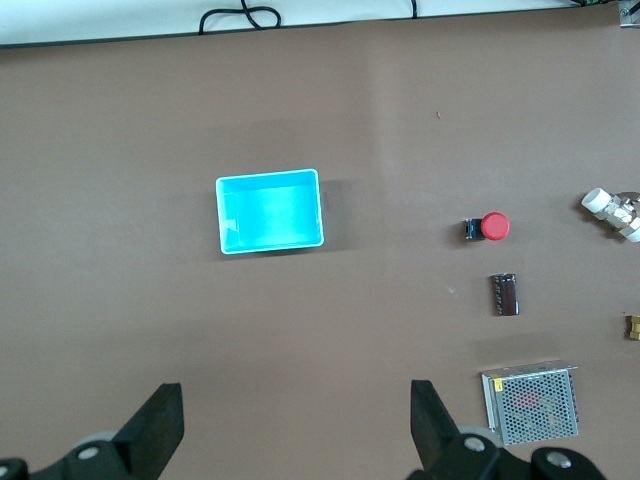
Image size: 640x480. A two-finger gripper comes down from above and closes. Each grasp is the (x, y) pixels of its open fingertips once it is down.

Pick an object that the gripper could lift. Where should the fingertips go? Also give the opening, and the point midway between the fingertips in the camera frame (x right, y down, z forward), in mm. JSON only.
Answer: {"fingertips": [[251, 165], [256, 196]], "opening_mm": 47, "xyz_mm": [-102, -94, 574]}

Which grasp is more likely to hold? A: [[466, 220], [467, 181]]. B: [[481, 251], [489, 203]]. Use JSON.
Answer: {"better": "B", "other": "misses"}

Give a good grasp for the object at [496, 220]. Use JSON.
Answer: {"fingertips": [[483, 207], [490, 248]]}

